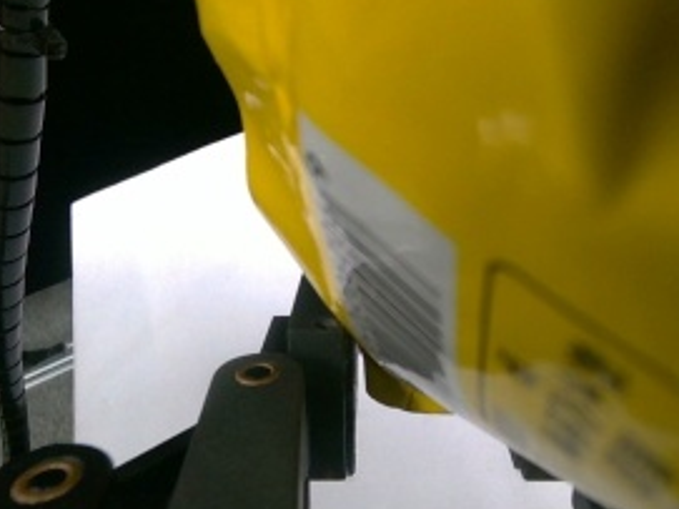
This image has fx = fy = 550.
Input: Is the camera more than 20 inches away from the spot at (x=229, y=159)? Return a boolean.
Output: false
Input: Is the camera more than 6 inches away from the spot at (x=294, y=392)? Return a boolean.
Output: false
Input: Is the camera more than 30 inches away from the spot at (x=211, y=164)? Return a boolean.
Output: false
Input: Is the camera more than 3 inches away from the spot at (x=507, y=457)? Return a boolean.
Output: true
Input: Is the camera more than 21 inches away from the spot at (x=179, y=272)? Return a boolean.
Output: false
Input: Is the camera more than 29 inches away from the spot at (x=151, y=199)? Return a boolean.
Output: false
